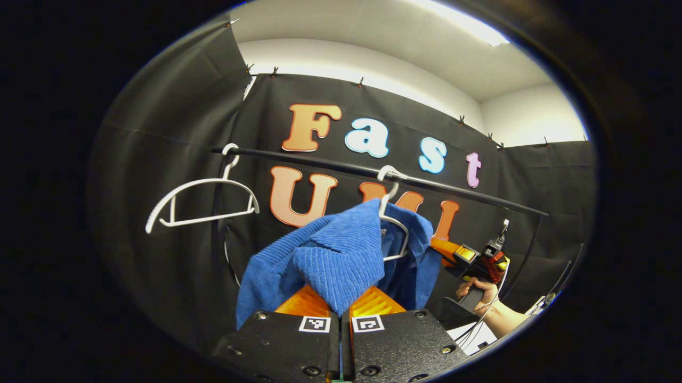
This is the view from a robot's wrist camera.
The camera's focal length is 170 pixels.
Would you say pixel column 224, row 200 or pixel column 438, row 307 is farther from the camera?
pixel column 438, row 307
Would you say pixel column 313, row 186 or pixel column 339, row 268 is farther from the camera?
pixel column 313, row 186
Would you say pixel column 333, row 289 or pixel column 259, row 177 is farther from the camera?
pixel column 259, row 177
Pixel column 447, row 281 is how far from the camera in cm? Roughly is fine.
83
Say how far pixel column 447, row 281 is from pixel column 438, row 307. (in cm) Roughly is fine.
29
